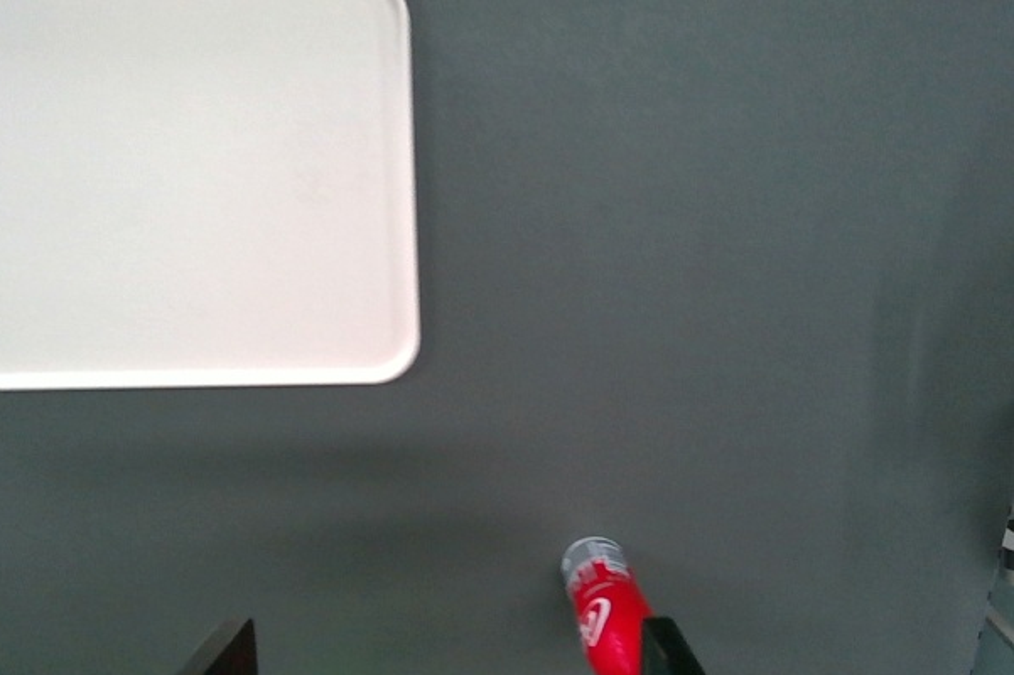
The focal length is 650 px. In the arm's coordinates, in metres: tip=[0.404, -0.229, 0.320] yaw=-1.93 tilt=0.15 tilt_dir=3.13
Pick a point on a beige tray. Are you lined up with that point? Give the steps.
Beige tray: pixel (172, 188)
Going straight down, the gripper lands at: (447, 362)
Gap right in the picture ≈ -0.174 m
Gap up in the picture ≈ 0.123 m
Picture right, in the arm's axes = (cos(yaw), sin(yaw)) = (cos(-1.93), sin(-1.93)) = (-0.352, -0.936)
Picture up, in the arm's axes = (-sin(yaw), cos(yaw)) = (0.936, -0.352)
Move = gap right × picture right + gap up × picture up = -0.174 × (-0.352, -0.936) + 0.123 × (0.936, -0.352) = (0.176, 0.120) m
New position = tip + move = (0.404, -0.229) + (0.176, 0.120) = (0.580, -0.109) m
Distance to move = √(0.176² + 0.120²) = 0.213 m
Lined up (within 0.02 m)? 0.213 ≥ 0.02, so no
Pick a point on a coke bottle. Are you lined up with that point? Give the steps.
Coke bottle: pixel (616, 642)
Going straight down, the gripper lands at: (447, 362)
Gap right in the picture ≈ 0.098 m
Gap up in the picture ≈ -0.151 m
Picture right, in the arm's axes = (cos(yaw), sin(yaw)) = (cos(-1.93), sin(-1.93)) = (-0.352, -0.936)
Picture up, in the arm's axes = (-sin(yaw), cos(yaw)) = (0.936, -0.352)
Move = gap right × picture right + gap up × picture up = 0.098 × (-0.352, -0.936) + (-0.151) × (0.936, -0.352) = (-0.176, -0.039) m
New position = tip + move = (0.404, -0.229) + (-0.176, -0.039) = (0.228, -0.268) m
Distance to move = √((-0.176)² + (-0.039)²) = 0.180 m
Lined up (within 0.02 m)? 0.180 ≥ 0.02, so no
